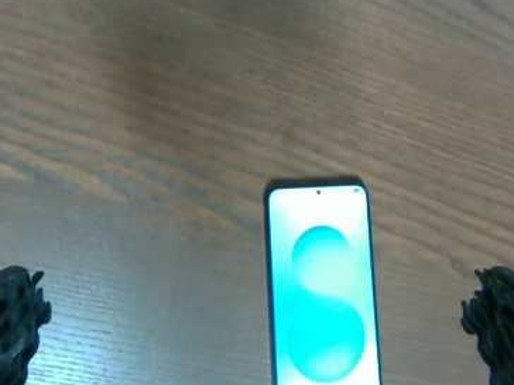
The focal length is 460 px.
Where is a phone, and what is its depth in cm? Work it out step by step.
Pixel: (322, 296)
Edges: (268, 286), (373, 280)
Size in pixels = sqrt((373 - 268)**2 + (286 - 280)**2) = 105 px
Real size ~ 7.4 cm
Depth = focal length * real size / size in pixels = 460 * 7.4 / 105 = 32.4 cm
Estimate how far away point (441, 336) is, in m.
0.335
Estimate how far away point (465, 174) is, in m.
0.360
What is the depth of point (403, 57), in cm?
36.2
